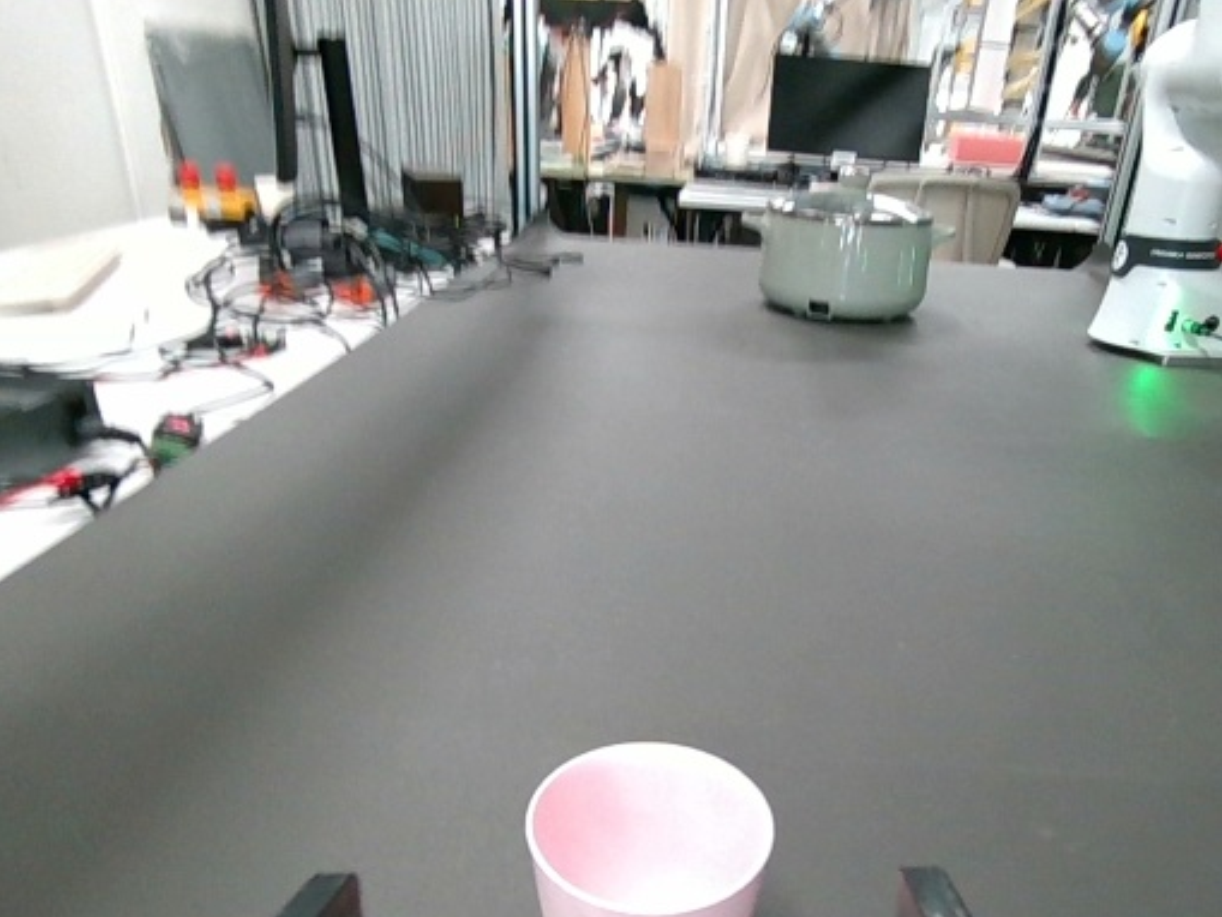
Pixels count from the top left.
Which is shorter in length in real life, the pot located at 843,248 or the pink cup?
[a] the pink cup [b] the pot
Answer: [a]
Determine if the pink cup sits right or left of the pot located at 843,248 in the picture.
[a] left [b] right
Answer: [a]
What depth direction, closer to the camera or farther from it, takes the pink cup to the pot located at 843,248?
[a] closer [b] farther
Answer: [b]
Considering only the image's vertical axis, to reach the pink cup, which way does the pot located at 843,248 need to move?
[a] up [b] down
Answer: [b]
